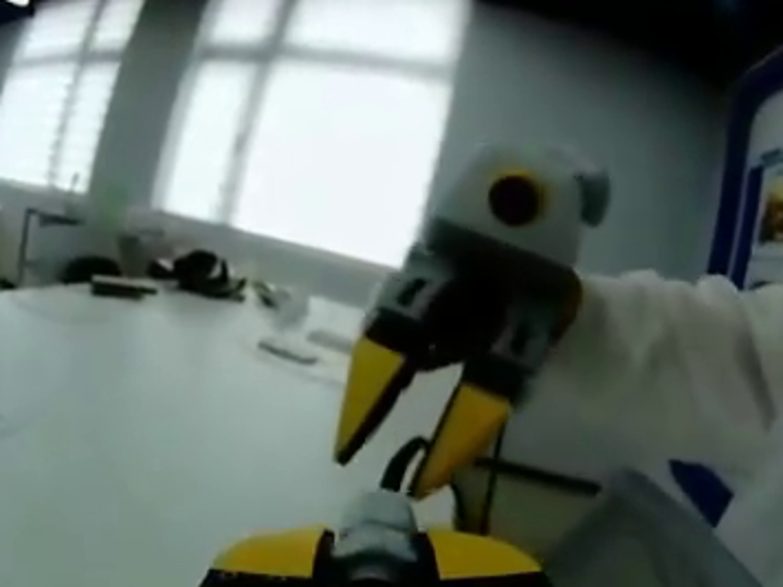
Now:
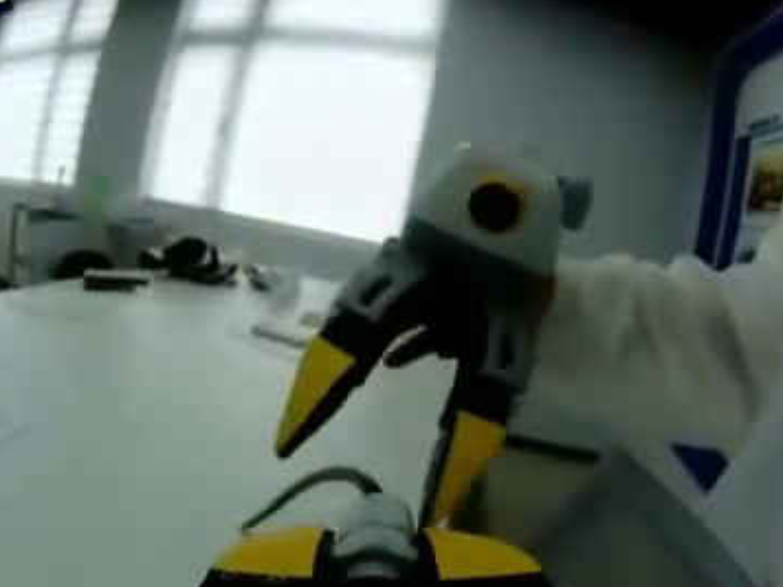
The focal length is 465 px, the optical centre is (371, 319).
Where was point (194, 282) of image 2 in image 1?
[202, 295]
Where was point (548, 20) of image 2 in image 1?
[564, 48]
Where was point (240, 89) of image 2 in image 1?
[257, 106]
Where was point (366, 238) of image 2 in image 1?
[375, 260]
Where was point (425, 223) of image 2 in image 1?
[447, 221]
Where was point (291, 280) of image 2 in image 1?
[299, 298]
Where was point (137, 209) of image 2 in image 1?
[149, 221]
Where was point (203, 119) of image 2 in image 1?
[219, 135]
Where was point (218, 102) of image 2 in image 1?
[234, 119]
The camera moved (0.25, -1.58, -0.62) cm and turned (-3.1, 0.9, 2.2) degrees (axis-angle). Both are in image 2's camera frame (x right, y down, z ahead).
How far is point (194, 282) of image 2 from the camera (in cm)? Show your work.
Same point in image 1: (202, 295)
Lens distortion: too large to triangulate
Depth by eye ≈ 154.8 cm
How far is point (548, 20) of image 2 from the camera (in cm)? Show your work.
Same point in image 1: (564, 48)
Lens distortion: too large to triangulate
Depth by eye ≈ 202.2 cm
